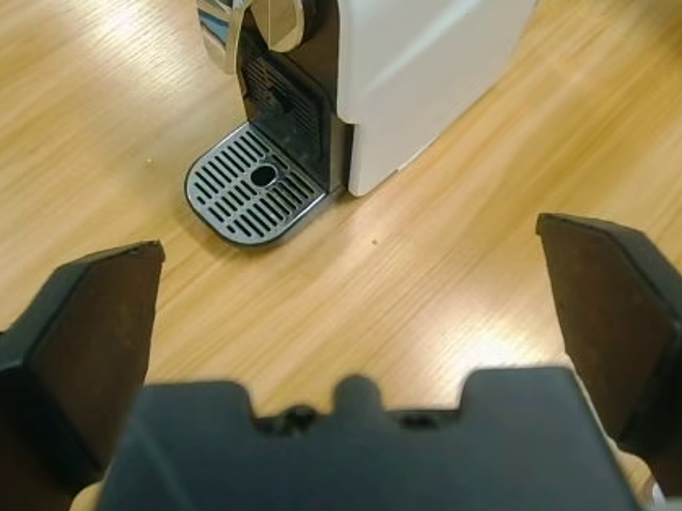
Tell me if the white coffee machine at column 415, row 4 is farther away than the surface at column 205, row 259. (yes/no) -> No
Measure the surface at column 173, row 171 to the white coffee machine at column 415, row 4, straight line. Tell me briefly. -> Somewhere around 22.1 centimetres.
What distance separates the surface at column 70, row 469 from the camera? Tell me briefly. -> Approximately 8.3 centimetres.
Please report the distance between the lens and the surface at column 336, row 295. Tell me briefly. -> 34.1 centimetres.
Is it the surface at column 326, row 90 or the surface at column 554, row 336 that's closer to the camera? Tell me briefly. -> The surface at column 326, row 90.
